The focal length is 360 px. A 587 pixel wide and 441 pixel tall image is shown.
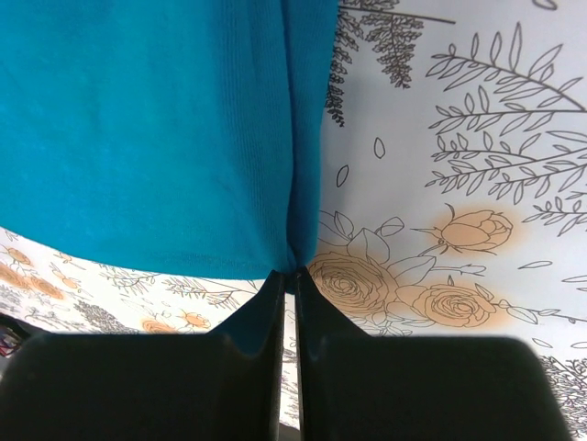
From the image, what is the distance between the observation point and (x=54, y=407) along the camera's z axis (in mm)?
30

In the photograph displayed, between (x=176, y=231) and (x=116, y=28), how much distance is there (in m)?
0.072

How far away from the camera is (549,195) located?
0.301ft

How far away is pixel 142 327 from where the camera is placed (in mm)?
268

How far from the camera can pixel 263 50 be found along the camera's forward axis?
0.279ft

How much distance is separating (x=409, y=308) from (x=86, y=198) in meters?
0.139

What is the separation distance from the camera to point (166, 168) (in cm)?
12.4

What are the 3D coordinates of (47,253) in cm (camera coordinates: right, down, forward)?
(-15.9, 1.8, 23.0)

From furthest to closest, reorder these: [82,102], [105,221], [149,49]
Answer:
[105,221], [82,102], [149,49]

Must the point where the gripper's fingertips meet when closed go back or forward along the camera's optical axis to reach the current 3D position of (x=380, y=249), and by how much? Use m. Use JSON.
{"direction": "back", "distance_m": 0.023}

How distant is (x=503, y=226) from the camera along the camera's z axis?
4.05 inches

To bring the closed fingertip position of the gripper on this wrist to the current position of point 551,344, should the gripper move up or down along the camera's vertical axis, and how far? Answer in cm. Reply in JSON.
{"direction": "down", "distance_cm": 2.5}

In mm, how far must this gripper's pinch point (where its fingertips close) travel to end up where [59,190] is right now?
103

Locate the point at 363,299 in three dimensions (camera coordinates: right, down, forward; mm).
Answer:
(29, 31, 150)

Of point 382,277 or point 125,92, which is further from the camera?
point 382,277

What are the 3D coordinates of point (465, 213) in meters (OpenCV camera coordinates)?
(0.050, -0.003, 0.104)

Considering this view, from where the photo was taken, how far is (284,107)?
94 mm

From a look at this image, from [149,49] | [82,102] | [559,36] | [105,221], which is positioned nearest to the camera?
[559,36]

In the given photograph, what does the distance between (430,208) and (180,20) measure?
0.084 metres

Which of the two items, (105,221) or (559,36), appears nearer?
(559,36)

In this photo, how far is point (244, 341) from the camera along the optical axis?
0.238 ft

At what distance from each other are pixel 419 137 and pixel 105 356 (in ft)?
0.280

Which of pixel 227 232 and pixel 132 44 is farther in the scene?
pixel 227 232

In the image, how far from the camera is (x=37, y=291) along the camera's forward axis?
0.292 meters

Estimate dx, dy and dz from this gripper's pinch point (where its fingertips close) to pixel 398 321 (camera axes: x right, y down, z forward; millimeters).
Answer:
(46, 22, 4)

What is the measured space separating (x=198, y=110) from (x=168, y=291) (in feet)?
0.447

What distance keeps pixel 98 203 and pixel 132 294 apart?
101mm
